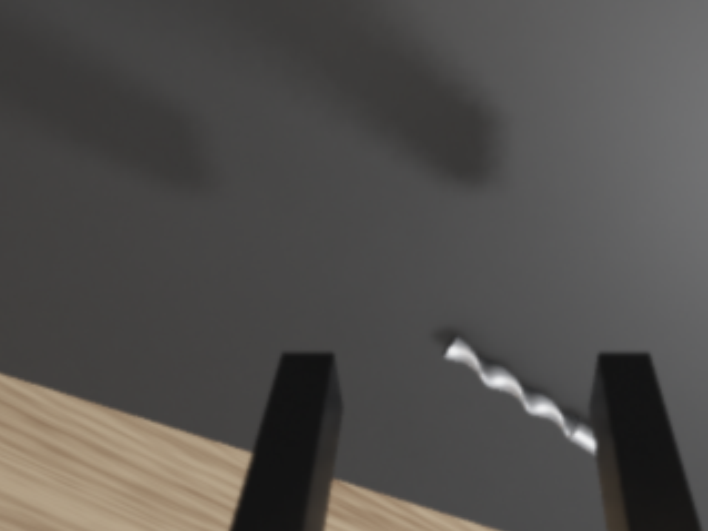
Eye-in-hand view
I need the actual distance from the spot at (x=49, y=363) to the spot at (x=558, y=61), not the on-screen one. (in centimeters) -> Looks like 13 cm.
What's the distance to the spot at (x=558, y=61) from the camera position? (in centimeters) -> Close to 13 cm.
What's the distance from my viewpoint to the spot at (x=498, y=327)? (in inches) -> 7 in or so.
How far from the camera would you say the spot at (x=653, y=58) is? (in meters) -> Somewhere near 0.13 m.
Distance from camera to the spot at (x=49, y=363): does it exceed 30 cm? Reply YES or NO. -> NO
